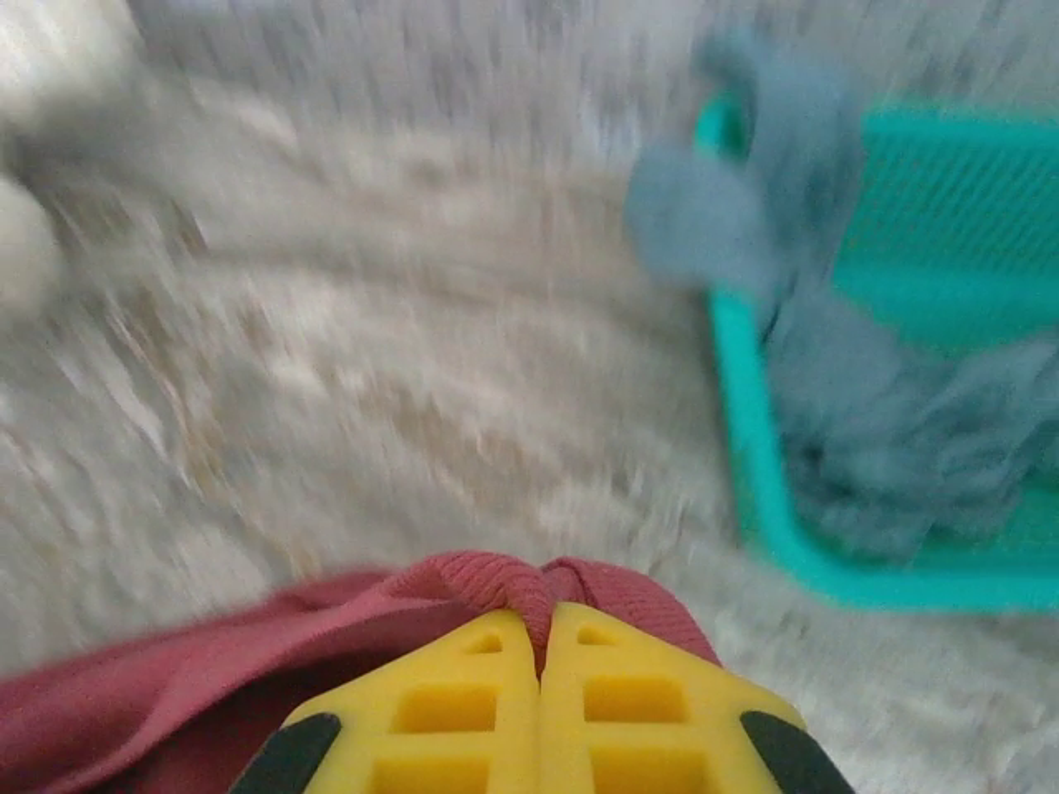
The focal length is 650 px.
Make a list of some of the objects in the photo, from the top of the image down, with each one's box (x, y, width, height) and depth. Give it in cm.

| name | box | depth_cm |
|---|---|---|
| gray cloth | [625, 31, 434, 526] | 32.6 |
| teal plastic basket | [697, 99, 362, 513] | 40.6 |
| white round object | [0, 177, 63, 151] | 29.7 |

